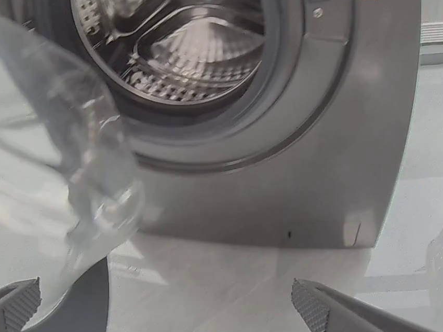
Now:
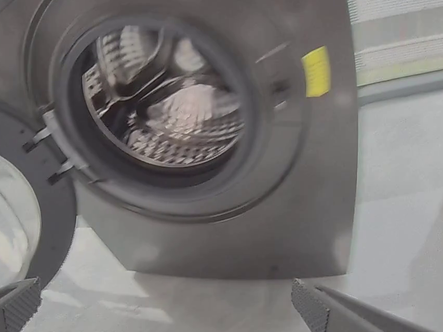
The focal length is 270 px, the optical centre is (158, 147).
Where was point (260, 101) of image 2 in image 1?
[291, 6]
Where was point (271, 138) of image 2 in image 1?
[305, 59]
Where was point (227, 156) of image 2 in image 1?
[247, 86]
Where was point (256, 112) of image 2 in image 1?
[285, 22]
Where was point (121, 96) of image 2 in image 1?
[121, 32]
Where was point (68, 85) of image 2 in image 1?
out of view
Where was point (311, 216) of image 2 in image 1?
[344, 170]
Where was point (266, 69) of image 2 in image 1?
out of view
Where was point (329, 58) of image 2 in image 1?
out of view
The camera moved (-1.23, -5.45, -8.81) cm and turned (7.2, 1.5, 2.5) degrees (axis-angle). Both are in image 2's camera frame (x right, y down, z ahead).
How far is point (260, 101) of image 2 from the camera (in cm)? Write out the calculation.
Match in image 1: (291, 6)
Lens distortion: too large to triangulate
Depth by eye ≈ 33.4 cm
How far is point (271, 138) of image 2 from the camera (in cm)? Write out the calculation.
Match in image 1: (305, 59)
Lens distortion: too large to triangulate
Depth by eye ≈ 35.9 cm
